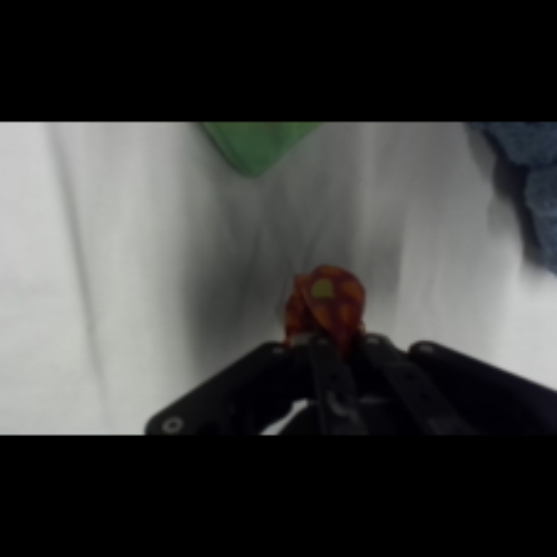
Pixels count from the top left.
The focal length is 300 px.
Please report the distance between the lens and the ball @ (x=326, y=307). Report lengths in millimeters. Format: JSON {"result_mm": 135}
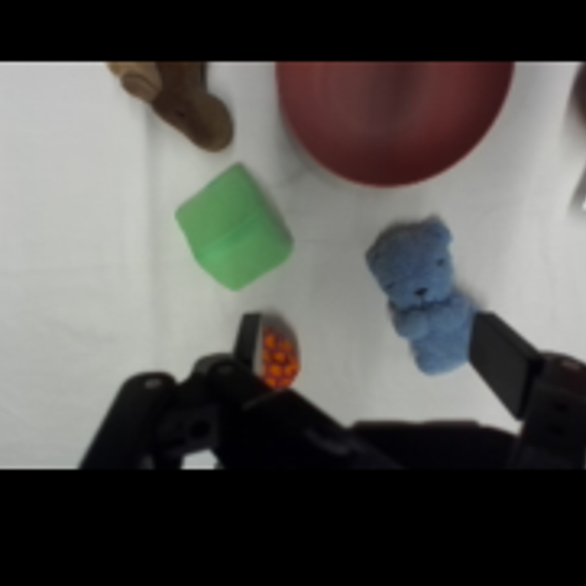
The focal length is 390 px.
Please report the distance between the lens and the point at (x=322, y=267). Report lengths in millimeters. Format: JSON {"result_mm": 392}
